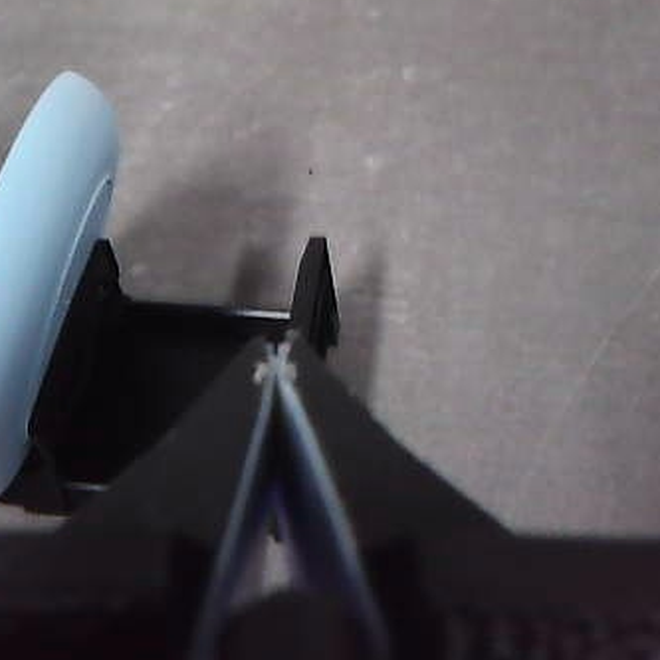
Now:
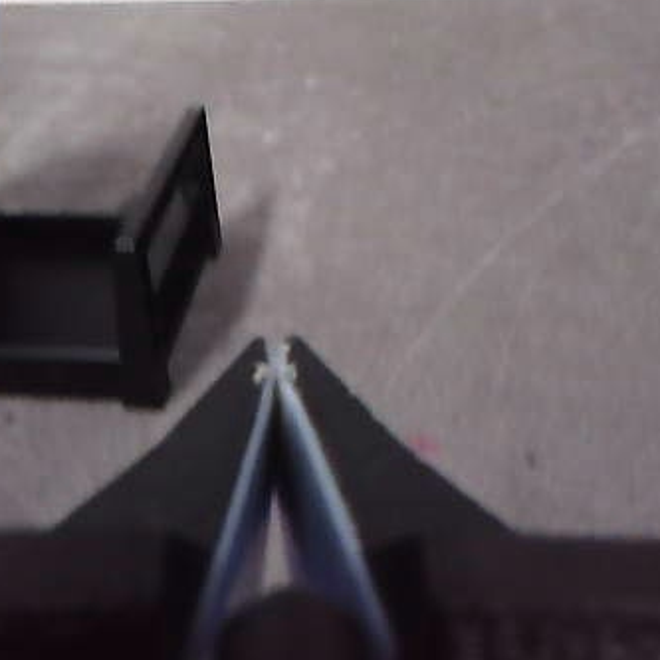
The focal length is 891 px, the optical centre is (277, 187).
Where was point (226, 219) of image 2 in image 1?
[341, 295]
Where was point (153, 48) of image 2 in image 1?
[240, 12]
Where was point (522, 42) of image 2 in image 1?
[630, 9]
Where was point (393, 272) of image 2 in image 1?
[505, 372]
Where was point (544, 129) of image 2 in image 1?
[651, 160]
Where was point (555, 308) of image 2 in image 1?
[659, 429]
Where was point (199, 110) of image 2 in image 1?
[323, 244]
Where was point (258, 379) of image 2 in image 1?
on the gripper
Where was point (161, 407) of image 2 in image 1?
hidden
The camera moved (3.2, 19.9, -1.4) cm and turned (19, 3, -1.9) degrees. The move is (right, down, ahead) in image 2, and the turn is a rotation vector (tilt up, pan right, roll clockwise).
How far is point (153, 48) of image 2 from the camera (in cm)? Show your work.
Same point in image 1: (240, 12)
Lens distortion: small
Without the rotation = (240, 12) rotated by (-19, -3, 1.9) degrees = (194, 308)
Disparity in y = 308 - 48 = 260 px
Pixels from centre = 308 - 187 = 121 px
Depth = (focal length * move down - pixels from centre * move ahead) / disparity = (891 * 19.9 - 121 * (-1.4)) / 260 = (17730.9 - (-169.4)) / 260 = 17900.3 / 260 = 68.8 cm
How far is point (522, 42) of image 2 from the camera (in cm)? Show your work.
Same point in image 1: (630, 9)
Lens distortion: small
Without the rotation = (630, 9) rotated by (-19, -3, 1.9) degrees = (575, 319)
Disparity in y = 319 - 42 = 277 px
Pixels from centre = 319 - 187 = 132 px
Depth = (focal length * move down - pixels from centre * move ahead) / disparity = (891 * 19.9 - 132 * (-1.4)) / 277 = (17730.9 - (-184.8)) / 277 = 17915.7 / 277 = 64.7 cm
